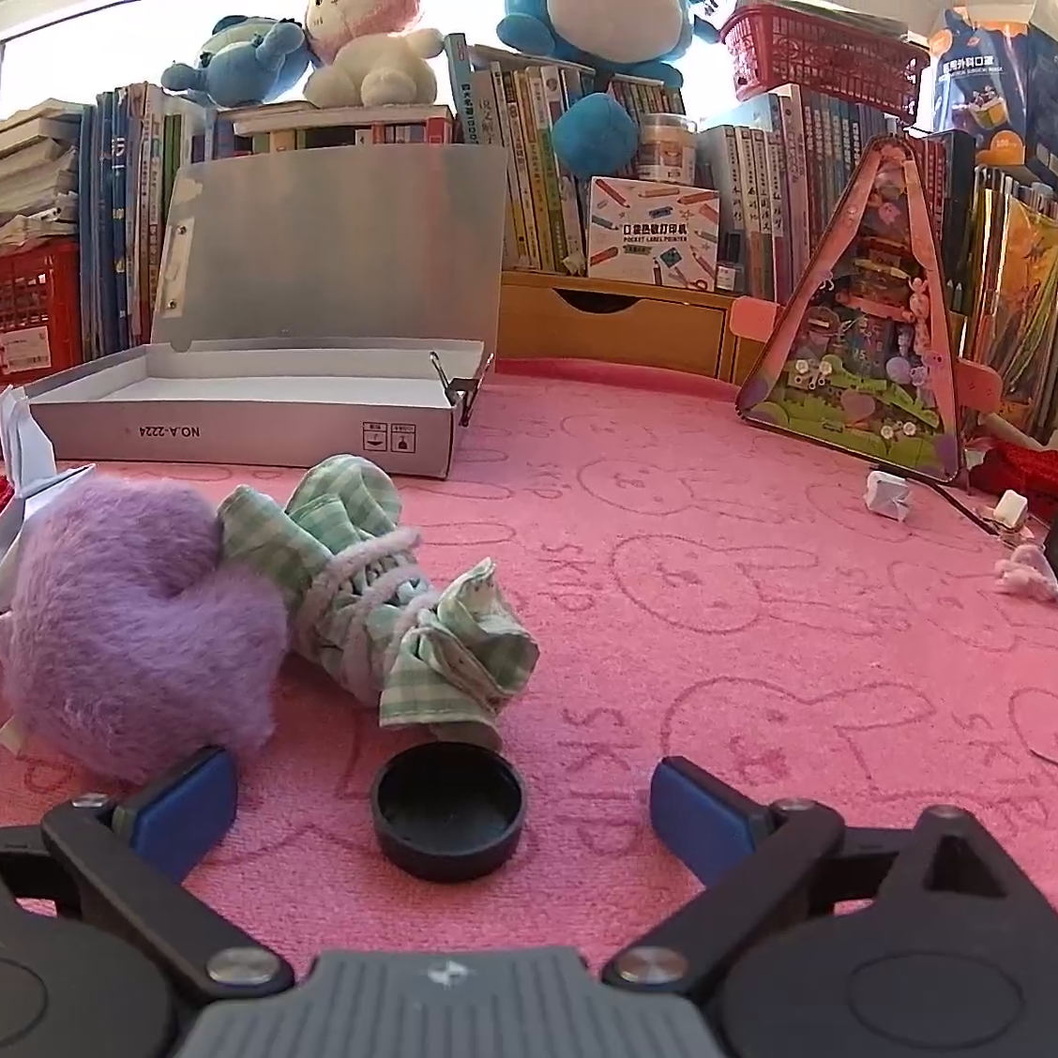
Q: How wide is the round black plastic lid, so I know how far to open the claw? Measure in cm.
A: Edge to edge, the round black plastic lid spans 3.3 centimetres.
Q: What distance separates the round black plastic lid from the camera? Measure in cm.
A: The estimated depth of the round black plastic lid from the camera is 14.9 centimetres.
